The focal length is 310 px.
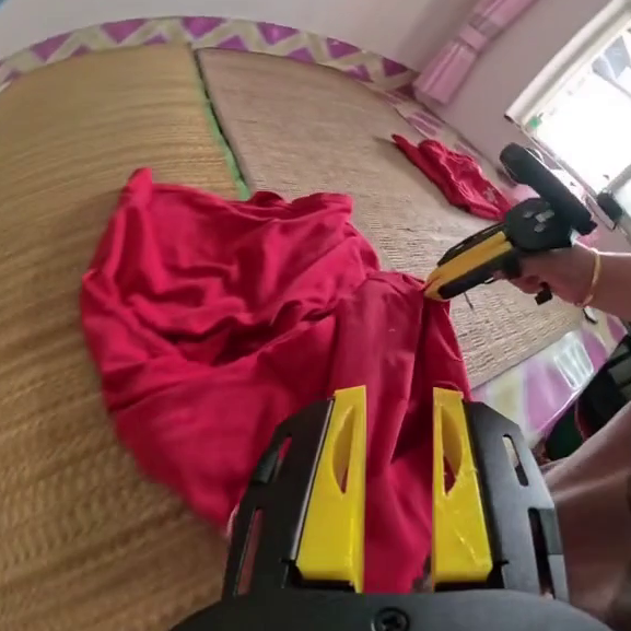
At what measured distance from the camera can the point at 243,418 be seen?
245 mm

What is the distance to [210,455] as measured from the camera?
0.217 metres

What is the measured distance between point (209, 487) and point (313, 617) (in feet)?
0.648

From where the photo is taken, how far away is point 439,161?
34.30 inches

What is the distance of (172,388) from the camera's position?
0.793 feet

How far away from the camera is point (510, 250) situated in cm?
25.9

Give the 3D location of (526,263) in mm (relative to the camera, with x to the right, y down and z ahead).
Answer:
(206, -64, 264)

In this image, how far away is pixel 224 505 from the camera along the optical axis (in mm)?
199

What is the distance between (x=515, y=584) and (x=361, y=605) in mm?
34

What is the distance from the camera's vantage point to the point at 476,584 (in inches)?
1.64

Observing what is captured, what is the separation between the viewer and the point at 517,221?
0.263 m

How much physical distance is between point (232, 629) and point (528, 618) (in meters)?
0.056

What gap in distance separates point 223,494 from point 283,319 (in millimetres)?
187

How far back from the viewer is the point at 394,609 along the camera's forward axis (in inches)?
1.45

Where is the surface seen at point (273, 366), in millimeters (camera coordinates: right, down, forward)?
(-37, 44, 274)

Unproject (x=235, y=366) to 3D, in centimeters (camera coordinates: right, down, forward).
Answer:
(-7.0, 4.2, 26.9)
